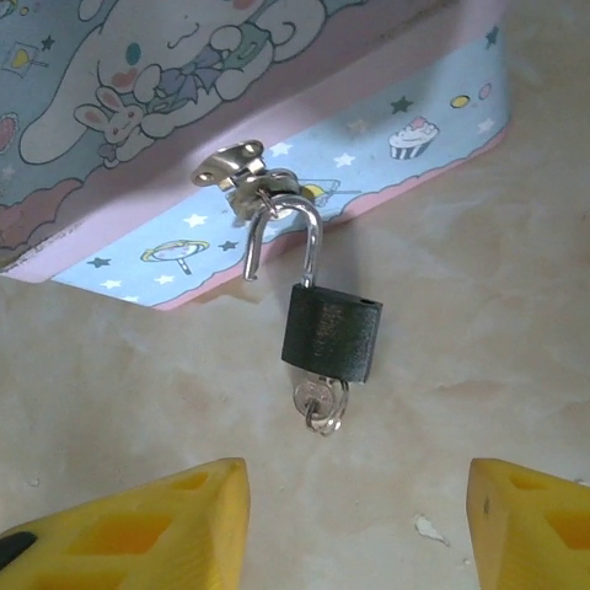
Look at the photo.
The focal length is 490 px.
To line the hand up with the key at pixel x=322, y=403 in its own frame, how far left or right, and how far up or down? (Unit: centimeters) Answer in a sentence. It's 1.2 centimeters left and 3.9 centimeters down in the gripper's frame.
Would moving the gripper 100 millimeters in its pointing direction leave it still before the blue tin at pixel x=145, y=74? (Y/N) N
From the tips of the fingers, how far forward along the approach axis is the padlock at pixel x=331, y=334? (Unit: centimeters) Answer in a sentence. Along the gripper's pointing direction, the padlock at pixel x=331, y=334 lies ahead of the fingertips by 7.0 centimeters.
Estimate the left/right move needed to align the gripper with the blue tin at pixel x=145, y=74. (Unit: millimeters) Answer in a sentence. The left-right offset of the blue tin at pixel x=145, y=74 with respect to the end effector is 61 millimeters left.
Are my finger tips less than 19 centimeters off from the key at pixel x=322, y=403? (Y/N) Y
